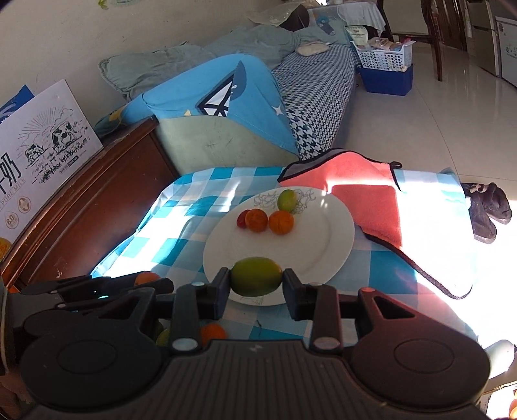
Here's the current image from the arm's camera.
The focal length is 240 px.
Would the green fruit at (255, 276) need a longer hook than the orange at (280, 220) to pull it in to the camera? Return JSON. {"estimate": "no"}
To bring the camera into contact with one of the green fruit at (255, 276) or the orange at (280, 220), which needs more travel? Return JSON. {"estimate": "the orange"}
